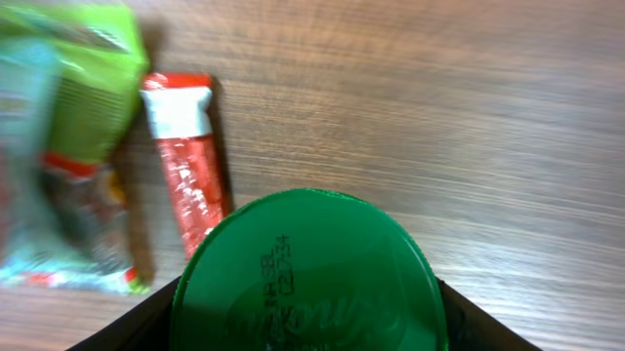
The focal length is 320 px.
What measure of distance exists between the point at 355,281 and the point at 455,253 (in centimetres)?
15.9

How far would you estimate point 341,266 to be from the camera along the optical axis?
70 millimetres

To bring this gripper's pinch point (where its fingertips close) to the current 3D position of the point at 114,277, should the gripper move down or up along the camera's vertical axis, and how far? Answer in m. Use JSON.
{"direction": "down", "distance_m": 0.027}

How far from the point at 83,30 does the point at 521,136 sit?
0.227 metres

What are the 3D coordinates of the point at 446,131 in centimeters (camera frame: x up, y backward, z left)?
(2.4, -17.3, -7.5)

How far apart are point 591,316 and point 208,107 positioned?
28.7 cm

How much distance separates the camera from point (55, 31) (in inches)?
5.63

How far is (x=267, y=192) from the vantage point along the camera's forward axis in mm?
189

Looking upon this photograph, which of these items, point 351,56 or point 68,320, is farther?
point 68,320

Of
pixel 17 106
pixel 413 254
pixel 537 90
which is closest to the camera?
pixel 413 254

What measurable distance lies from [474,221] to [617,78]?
0.102 metres

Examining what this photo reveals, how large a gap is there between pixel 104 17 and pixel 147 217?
113 millimetres

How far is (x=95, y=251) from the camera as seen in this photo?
17.6cm

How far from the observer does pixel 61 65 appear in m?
0.150

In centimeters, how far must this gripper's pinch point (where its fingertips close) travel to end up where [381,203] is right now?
10.6

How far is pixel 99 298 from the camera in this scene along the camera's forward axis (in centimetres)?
22.1

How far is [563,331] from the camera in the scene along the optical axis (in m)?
0.223

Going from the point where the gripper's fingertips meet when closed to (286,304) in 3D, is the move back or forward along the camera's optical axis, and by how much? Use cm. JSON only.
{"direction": "back", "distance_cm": 2.8}

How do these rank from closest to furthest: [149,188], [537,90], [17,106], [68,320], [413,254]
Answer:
[413,254] → [17,106] → [537,90] → [149,188] → [68,320]

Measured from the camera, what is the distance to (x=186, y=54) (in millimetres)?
162

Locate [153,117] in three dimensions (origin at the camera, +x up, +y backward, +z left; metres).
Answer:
(0.029, -0.160, 0.079)

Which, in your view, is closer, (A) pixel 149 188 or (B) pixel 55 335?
(A) pixel 149 188

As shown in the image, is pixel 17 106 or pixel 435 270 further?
pixel 435 270

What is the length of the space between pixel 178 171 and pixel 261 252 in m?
0.119

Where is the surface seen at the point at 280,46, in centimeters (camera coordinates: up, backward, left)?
(6.5, -16.0, 1.4)

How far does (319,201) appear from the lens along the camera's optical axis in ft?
0.241

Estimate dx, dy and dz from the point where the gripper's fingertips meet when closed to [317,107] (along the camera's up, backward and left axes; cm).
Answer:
(7.1, -7.5, -0.5)
